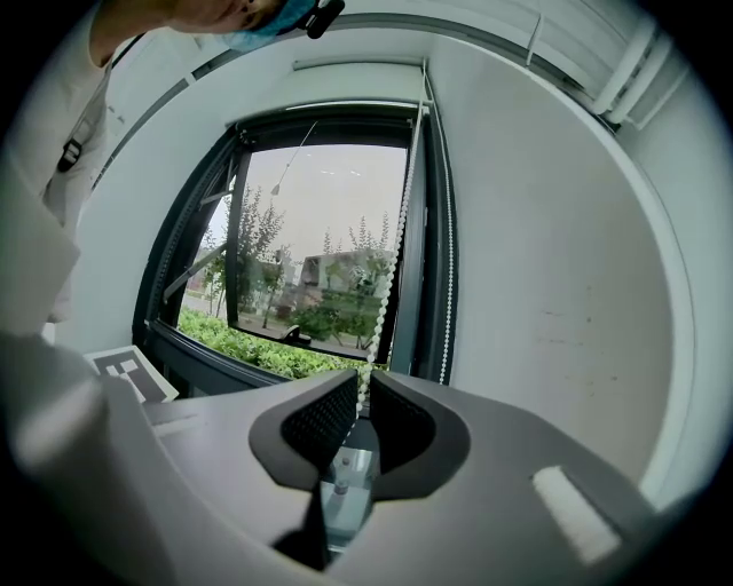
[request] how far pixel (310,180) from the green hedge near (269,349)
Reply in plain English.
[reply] Roughly 73.9 cm.
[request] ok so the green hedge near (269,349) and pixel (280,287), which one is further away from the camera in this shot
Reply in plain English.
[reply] the green hedge near (269,349)
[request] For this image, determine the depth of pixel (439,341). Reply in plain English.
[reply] Estimated at 22.1 cm.
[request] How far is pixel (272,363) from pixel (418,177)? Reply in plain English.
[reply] It's about 86.5 cm.
